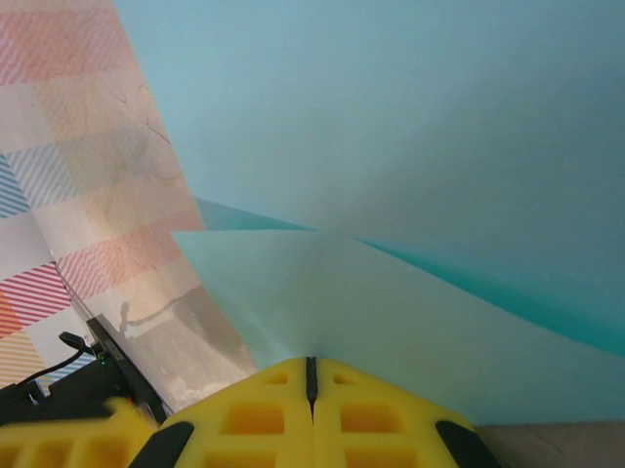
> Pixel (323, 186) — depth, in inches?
It's roughly 3in from the lens.
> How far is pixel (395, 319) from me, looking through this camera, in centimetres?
Estimated at 7cm.
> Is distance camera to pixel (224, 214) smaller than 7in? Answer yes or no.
Yes.
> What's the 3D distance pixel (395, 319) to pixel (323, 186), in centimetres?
Looks like 3cm.
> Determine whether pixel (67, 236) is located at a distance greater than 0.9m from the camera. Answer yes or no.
No.
